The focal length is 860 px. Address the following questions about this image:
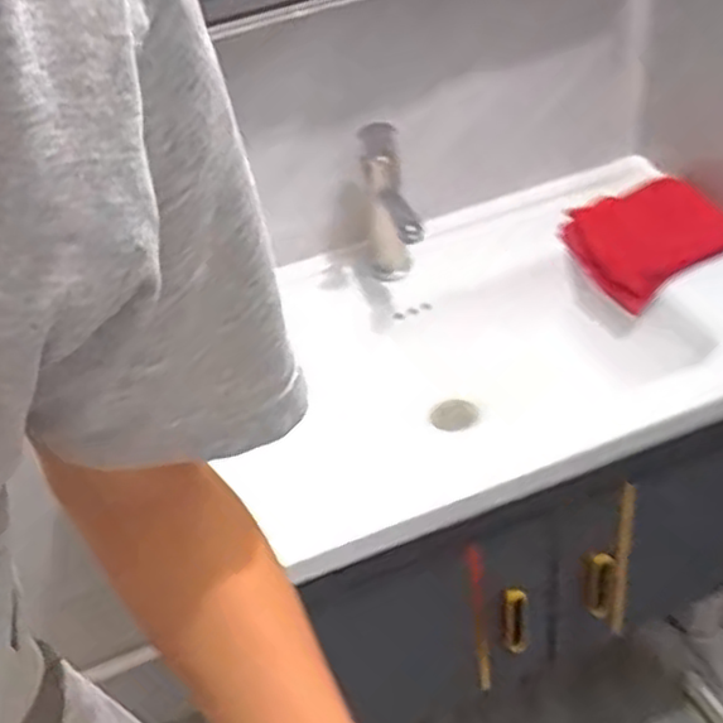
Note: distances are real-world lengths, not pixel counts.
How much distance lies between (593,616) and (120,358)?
84.7 centimetres

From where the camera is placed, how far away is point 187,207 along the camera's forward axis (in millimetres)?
263

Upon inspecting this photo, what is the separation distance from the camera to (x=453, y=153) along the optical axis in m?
1.278

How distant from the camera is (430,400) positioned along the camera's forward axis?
1.083m

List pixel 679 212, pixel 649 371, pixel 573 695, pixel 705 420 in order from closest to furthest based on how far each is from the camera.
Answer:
pixel 705 420 → pixel 649 371 → pixel 679 212 → pixel 573 695

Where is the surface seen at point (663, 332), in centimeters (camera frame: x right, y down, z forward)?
(35.2, -2.9, 101.0)

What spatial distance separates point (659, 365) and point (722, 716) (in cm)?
72.4

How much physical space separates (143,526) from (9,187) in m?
0.217

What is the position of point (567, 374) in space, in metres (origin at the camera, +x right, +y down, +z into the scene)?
(0.249, 0.020, 1.042)

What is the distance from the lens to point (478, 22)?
3.813 feet

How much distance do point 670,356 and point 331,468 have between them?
424 mm

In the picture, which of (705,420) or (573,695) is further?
(573,695)

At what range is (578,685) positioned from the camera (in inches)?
58.02

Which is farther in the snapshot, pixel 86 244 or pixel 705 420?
pixel 705 420

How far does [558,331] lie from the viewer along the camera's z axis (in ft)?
3.541

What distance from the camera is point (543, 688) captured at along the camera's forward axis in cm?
149.2

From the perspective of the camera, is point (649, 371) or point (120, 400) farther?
point (649, 371)

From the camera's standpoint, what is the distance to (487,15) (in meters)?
1.148

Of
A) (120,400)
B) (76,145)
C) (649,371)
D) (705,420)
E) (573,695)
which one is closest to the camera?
(76,145)

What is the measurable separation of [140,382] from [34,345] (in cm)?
6.6

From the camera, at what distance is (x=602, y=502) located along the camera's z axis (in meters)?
0.919

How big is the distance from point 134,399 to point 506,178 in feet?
3.400

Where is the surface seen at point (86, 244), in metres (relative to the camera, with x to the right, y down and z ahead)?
(-0.069, -0.028, 0.225)
